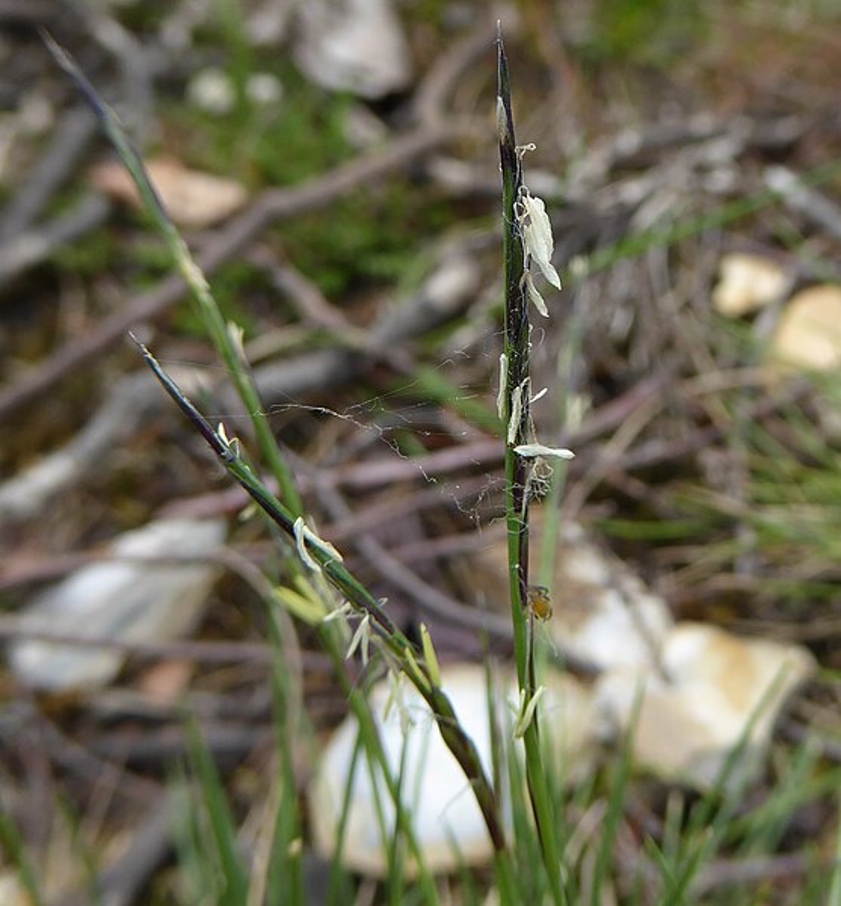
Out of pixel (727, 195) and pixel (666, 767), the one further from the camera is pixel (727, 195).
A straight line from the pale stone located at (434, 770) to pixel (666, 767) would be 1 in long.
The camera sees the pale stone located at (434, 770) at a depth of 6 in.
